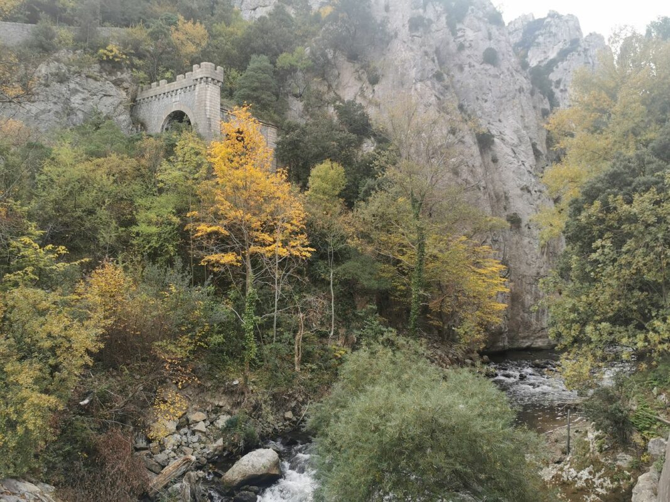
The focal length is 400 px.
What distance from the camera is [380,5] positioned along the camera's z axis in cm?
3825

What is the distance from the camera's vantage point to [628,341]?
33.9 feet

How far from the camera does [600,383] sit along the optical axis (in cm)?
1650

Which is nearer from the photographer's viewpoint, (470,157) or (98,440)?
(98,440)

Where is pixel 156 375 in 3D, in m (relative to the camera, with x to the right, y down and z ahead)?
(-5.66, 3.94, 12.73)

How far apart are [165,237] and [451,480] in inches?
584

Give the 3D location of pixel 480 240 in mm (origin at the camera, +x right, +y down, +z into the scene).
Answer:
(10379, -786, 28828)

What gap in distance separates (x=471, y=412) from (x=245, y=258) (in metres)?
13.9

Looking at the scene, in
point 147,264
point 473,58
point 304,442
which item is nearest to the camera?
point 304,442

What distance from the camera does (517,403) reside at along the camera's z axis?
1731 cm

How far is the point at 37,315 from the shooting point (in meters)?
9.80

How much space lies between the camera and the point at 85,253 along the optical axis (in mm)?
16297

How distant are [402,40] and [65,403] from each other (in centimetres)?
3720

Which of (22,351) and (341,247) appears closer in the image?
(22,351)

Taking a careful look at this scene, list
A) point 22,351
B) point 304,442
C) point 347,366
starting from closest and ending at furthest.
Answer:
1. point 22,351
2. point 347,366
3. point 304,442

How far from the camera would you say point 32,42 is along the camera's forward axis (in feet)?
88.8

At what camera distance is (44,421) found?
854 cm

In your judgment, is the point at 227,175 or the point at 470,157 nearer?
the point at 227,175

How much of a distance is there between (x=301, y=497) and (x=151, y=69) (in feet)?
105

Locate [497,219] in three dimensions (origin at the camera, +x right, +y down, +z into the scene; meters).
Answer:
(9.01, -1.72, 22.31)

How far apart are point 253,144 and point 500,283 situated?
18.3m

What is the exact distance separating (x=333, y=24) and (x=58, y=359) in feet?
122

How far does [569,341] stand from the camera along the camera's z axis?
1172 centimetres
